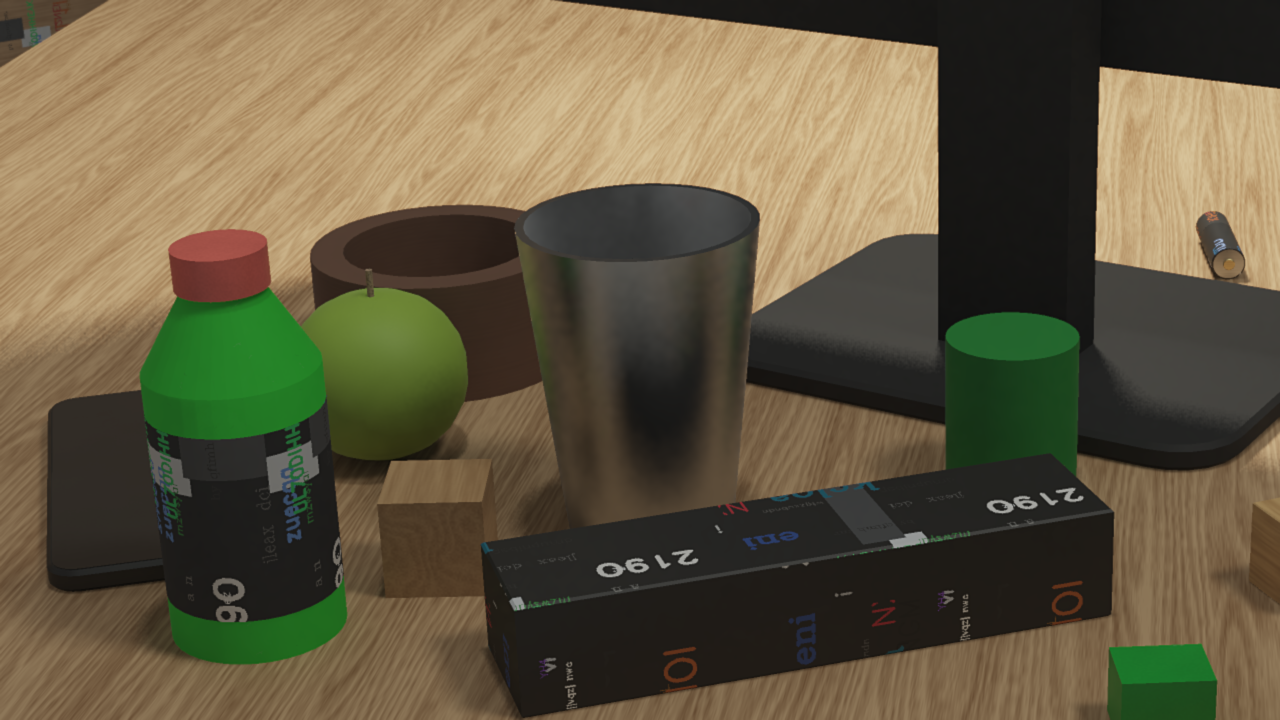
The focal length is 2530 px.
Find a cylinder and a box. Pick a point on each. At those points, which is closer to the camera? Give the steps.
Cylinder: pixel (1011, 389), depth ≈ 85.5 cm
Box: pixel (794, 582), depth ≈ 76.1 cm
Compare the depths: 76.1 < 85.5
Closer to the camera: box
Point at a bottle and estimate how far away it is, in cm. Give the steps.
Position in the image: (241, 461)
Opposite edges: (216, 230), (262, 662)
Apparent span = √((262 − 216)² + (662 − 230)²) = 434 px
Actual span ≈ 13.6 cm
Depth = focal length × actual span ÷ apparent span = 2530 × 13.6 ÷ 434 = 79.3 cm
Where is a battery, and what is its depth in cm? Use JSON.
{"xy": [1220, 245], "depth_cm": 107.3}
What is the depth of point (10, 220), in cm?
122.4
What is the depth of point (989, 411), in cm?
86.1
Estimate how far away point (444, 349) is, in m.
0.92
